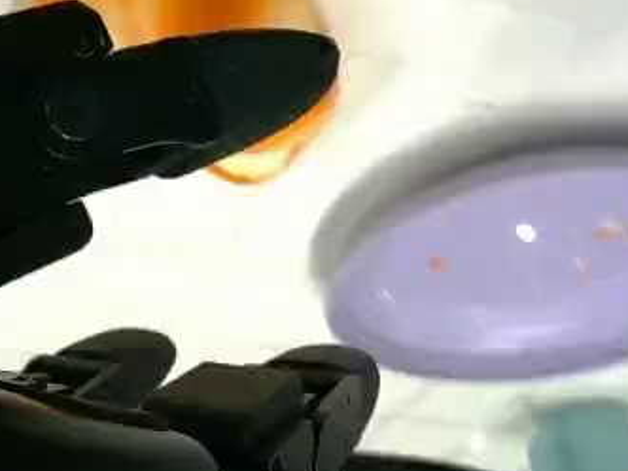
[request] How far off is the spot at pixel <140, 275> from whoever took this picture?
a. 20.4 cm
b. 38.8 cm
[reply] b
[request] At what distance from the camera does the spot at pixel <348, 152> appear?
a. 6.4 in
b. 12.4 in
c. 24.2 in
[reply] b
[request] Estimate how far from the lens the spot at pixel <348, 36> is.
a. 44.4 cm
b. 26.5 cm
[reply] b
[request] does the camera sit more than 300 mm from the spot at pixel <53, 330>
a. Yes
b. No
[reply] a
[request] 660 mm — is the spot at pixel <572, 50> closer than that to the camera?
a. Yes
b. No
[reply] a
